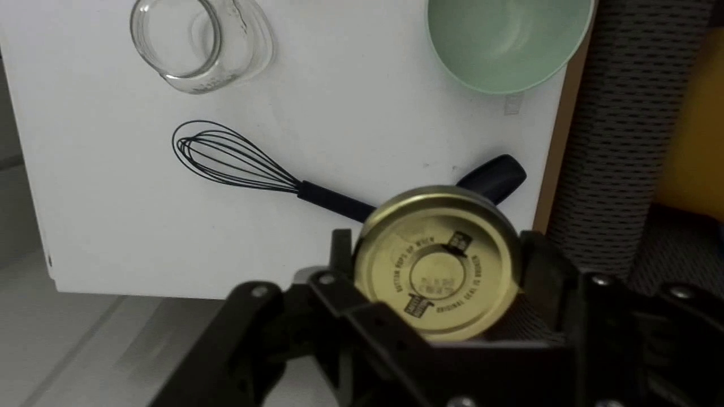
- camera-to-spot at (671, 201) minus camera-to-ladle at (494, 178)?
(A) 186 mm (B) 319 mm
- A
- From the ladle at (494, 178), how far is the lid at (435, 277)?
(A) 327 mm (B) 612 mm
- A
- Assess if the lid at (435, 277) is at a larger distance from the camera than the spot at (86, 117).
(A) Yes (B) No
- B
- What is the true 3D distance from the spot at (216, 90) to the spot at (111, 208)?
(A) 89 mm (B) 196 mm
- B
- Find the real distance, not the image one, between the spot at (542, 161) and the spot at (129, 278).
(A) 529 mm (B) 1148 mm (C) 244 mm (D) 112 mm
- A
